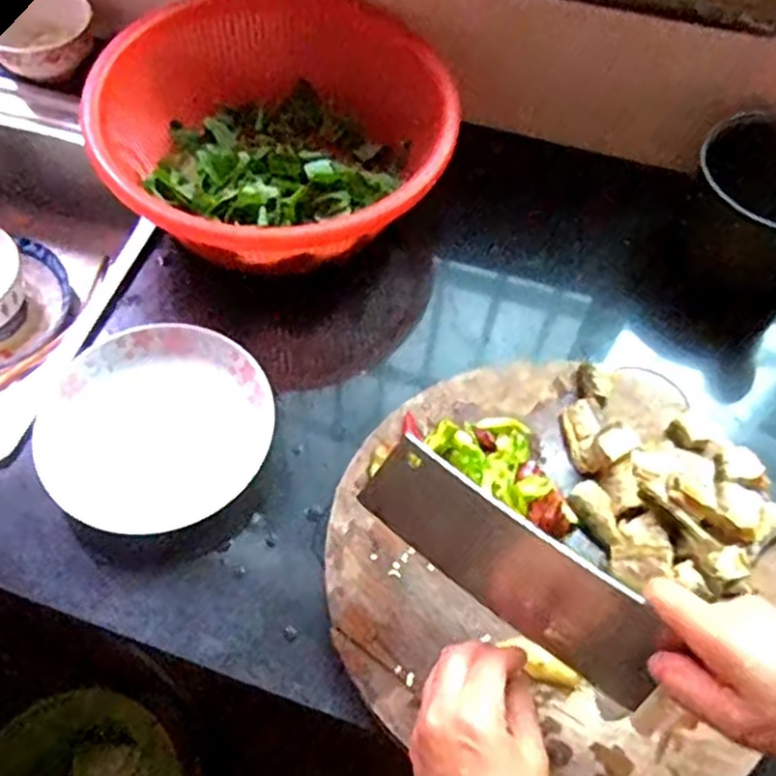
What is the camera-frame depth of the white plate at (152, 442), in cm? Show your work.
Edges: (32, 429), (275, 429)
True span parallel to the image plane ≈ 18.7 cm
Span in pixels = 275 − 32 = 243 px
Focal length ≈ 750 px
Distance = focal length × true span / span in pixels = 750 × 18.7 / 243 = 57.7 cm
